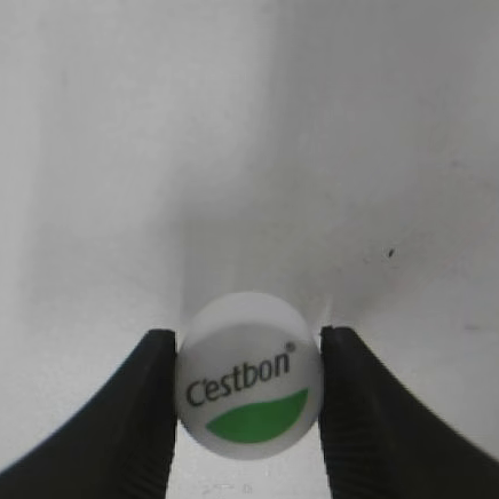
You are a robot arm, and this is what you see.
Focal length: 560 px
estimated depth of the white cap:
0.102m
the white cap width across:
0.028m
